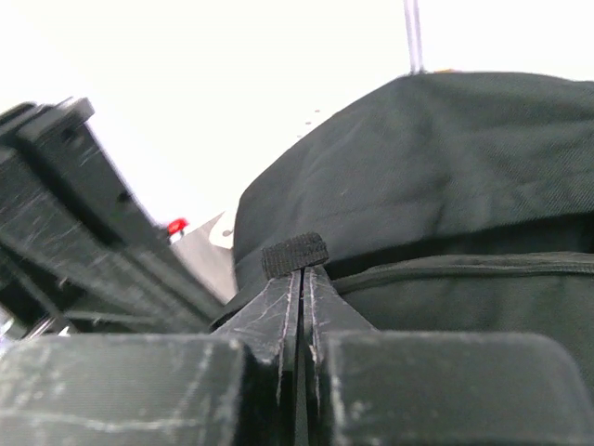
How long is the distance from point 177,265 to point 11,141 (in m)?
0.079

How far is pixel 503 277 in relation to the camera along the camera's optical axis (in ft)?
0.523

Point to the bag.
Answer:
[489,158]

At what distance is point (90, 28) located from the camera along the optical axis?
60.2 cm

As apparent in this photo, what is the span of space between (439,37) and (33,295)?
0.881 meters

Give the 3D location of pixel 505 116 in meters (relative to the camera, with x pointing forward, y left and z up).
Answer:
(0.190, -0.101, 0.051)

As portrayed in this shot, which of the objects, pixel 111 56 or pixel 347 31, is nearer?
pixel 111 56

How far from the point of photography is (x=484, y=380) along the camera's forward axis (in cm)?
3.2

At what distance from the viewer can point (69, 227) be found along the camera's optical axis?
0.159m

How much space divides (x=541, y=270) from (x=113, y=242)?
179 millimetres

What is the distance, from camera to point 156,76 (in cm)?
68.3

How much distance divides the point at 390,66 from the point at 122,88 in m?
0.570

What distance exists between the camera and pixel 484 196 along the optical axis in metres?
0.177

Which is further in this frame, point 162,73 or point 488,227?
point 162,73

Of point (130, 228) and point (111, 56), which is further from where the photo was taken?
point (111, 56)

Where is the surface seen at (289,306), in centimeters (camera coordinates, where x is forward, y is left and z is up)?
(9.8, 0.2, -2.0)

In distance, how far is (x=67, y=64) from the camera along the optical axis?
24.11 inches

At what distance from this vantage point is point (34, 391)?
32 millimetres
